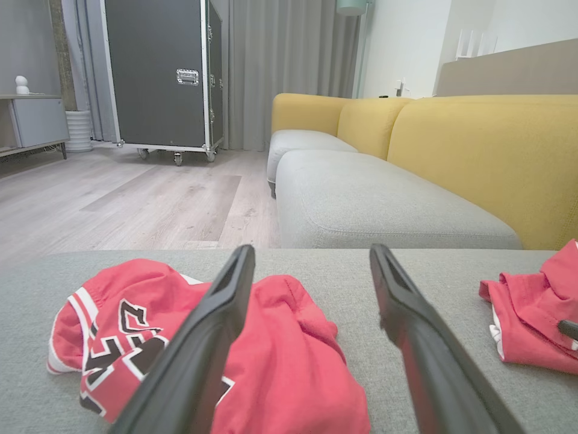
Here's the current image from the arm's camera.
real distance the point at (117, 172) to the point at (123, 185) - 0.34m
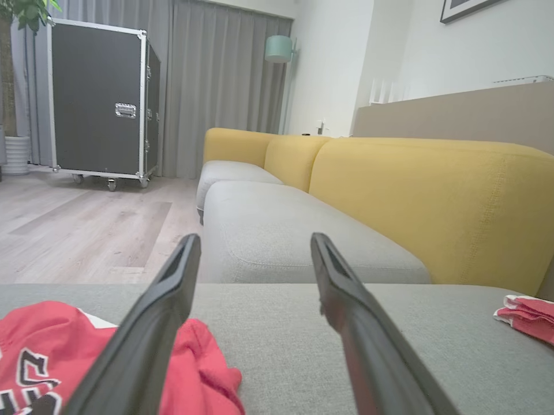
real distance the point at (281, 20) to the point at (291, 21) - 0.12m
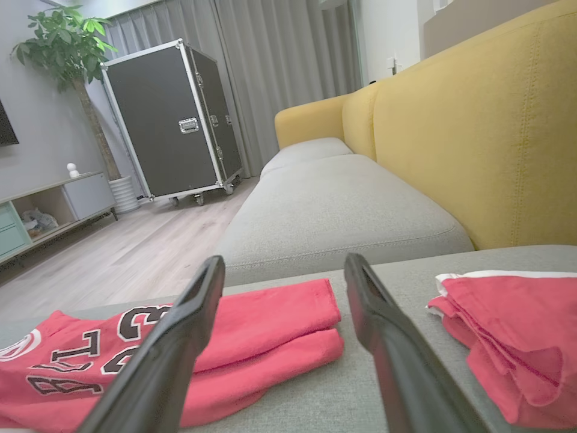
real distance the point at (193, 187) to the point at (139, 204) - 0.99m
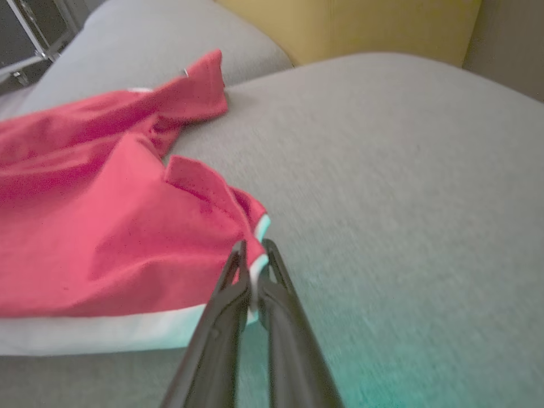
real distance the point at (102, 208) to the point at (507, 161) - 0.26m
